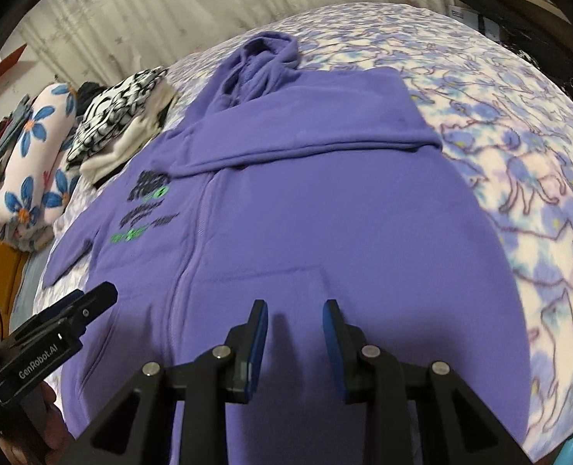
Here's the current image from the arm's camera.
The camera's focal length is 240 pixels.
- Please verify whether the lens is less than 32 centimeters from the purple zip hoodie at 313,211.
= Yes
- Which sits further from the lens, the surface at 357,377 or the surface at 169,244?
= surface at 169,244
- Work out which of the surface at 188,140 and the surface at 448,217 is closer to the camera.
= surface at 448,217
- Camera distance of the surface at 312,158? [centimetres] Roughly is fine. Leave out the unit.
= 23
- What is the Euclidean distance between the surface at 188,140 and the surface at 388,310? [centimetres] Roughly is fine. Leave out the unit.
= 36
